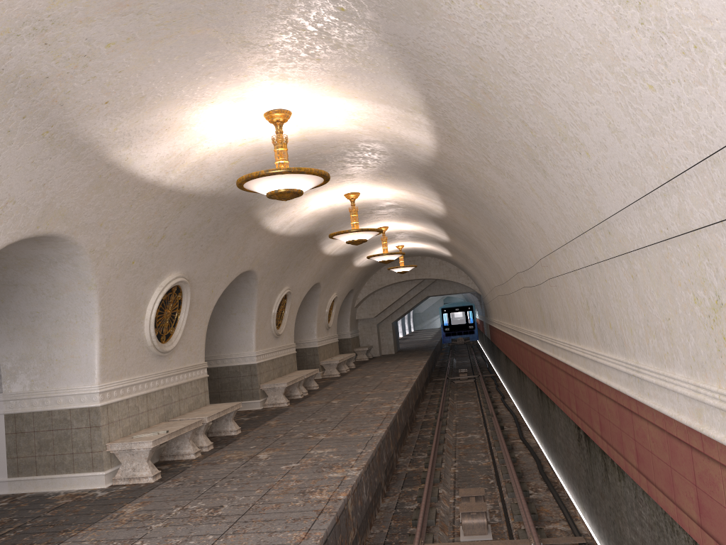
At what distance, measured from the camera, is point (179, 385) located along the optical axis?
982cm

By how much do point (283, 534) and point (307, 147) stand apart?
4.87m

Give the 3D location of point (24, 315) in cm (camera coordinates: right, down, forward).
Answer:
(-413, 52, 768)

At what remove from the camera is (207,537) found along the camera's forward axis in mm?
5338

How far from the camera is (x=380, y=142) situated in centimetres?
781

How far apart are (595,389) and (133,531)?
443 centimetres

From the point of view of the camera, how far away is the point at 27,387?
25.6 feet

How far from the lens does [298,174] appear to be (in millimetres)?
6401

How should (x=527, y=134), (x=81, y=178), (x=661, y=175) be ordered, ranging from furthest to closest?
1. (x=81, y=178)
2. (x=527, y=134)
3. (x=661, y=175)

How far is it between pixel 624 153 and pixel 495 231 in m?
6.22

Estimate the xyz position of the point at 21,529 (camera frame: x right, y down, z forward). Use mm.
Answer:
(-3341, 2508, 6154)

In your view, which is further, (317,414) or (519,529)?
(317,414)

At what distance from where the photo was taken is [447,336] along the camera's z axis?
37966 millimetres

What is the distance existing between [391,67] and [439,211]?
23.1 ft

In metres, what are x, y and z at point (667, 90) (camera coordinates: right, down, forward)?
(1.15, -0.69, 2.38)

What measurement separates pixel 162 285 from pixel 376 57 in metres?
5.28

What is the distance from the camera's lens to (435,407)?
17957 mm

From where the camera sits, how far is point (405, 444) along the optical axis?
43.6 feet

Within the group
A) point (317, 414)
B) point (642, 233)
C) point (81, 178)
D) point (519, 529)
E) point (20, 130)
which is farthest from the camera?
point (317, 414)

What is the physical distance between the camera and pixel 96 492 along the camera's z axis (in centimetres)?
738

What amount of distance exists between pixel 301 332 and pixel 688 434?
54.4 ft

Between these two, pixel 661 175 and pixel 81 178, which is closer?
pixel 661 175

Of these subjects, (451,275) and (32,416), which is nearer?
(32,416)
